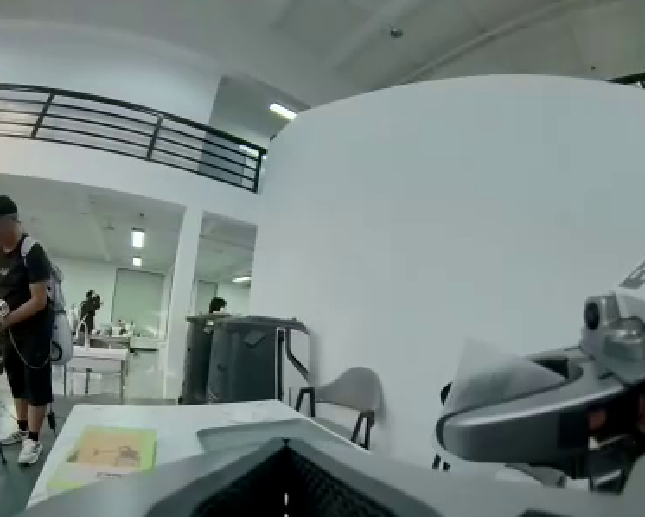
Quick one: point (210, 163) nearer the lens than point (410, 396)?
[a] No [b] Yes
[a] No

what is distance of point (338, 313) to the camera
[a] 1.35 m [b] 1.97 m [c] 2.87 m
[b] 1.97 m

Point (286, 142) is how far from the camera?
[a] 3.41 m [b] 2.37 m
[a] 3.41 m

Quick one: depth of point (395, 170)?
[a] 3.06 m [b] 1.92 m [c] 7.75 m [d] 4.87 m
[b] 1.92 m

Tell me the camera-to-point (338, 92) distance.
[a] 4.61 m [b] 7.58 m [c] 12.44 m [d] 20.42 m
[a] 4.61 m

